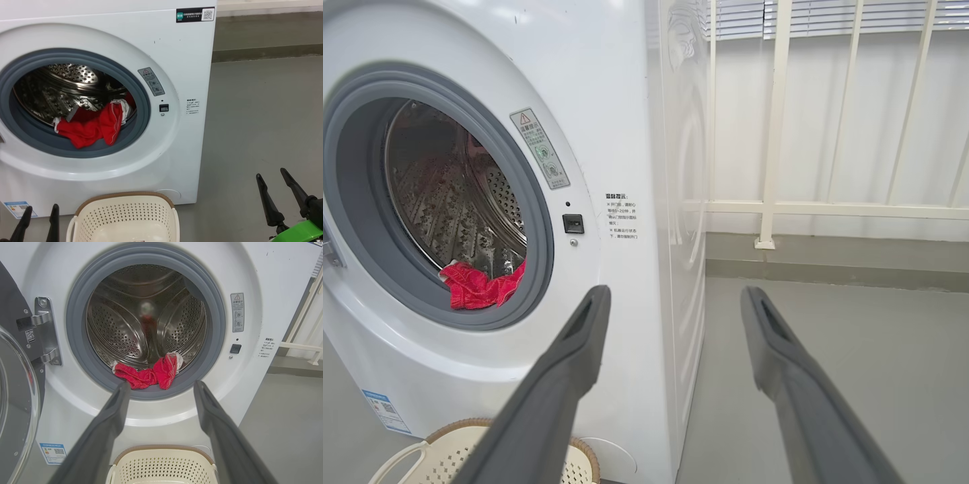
Q: Judge whether the white railing at (875, 207) lies more than 2 metres away from the camera. Format: JSON
A: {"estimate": false}
Q: Say which is nearer to the lens: the spot at pixel (899, 271) or the spot at pixel (488, 379). Format: JSON
A: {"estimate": "spot at pixel (488, 379)"}
Q: Which one is farther, camera-wise: the spot at pixel (747, 103) or the spot at pixel (621, 312)? Format: JSON
A: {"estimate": "spot at pixel (747, 103)"}
Q: Depth estimate for the spot at pixel (688, 20), please. [metres] Format: JSON
A: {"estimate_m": 0.400}
